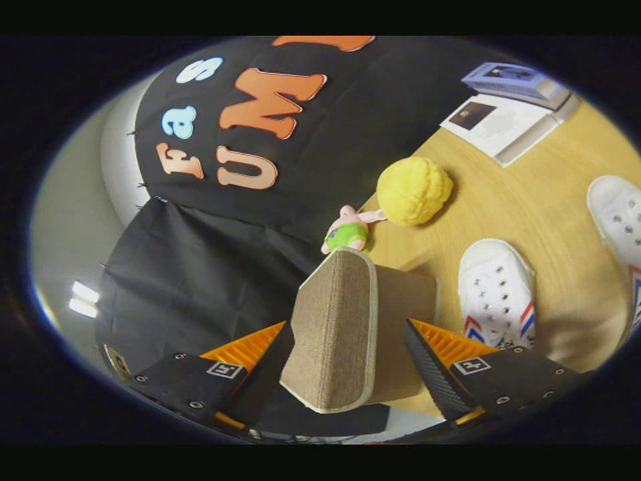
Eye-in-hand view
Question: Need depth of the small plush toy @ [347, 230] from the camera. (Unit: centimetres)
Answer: 57.4 cm

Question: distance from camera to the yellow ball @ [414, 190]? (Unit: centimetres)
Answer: 32.0 cm

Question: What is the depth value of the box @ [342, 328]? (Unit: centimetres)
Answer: 21.2 cm

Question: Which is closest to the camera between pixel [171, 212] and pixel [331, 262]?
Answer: pixel [331, 262]

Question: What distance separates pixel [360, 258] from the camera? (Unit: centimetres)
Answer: 27.3 cm

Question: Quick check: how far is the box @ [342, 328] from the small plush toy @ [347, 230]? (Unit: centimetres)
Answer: 39.0 cm

